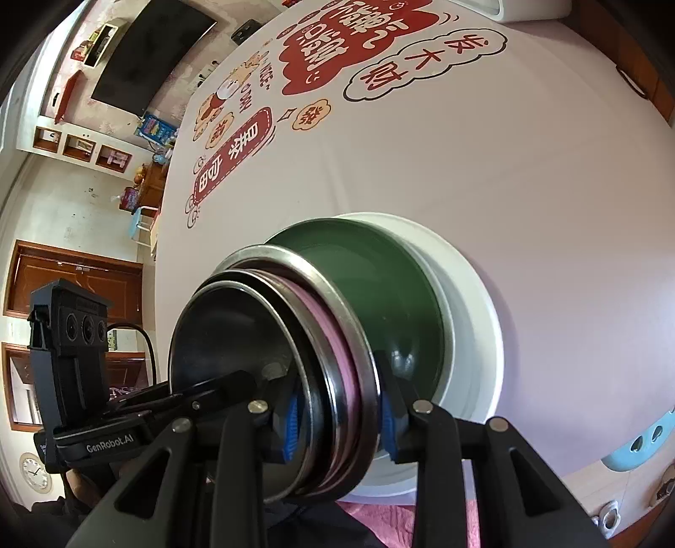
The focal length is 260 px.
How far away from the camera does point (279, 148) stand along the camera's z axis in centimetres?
28.1

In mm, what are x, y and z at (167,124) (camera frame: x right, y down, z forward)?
(-1574, -1530, 1607)

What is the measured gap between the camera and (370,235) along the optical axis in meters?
0.16

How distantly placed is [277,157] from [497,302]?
0.922ft

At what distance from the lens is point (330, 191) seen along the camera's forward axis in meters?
0.23

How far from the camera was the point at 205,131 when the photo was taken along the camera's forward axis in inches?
17.46

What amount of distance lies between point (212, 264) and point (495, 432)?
35.2cm

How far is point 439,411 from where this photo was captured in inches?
2.91

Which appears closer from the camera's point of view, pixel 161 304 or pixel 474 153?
pixel 474 153

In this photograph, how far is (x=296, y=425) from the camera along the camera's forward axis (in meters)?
0.08

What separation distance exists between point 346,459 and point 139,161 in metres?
2.95

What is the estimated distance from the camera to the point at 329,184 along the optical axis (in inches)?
9.09

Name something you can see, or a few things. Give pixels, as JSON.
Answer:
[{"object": "light blue stool", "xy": [641, 443]}]

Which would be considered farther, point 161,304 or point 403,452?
point 161,304

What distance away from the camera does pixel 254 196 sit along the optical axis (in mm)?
291

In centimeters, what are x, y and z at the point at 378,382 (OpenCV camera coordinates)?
(1.6, 3.7, 9.7)

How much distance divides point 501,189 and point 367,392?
6.45 inches

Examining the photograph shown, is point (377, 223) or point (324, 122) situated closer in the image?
point (377, 223)
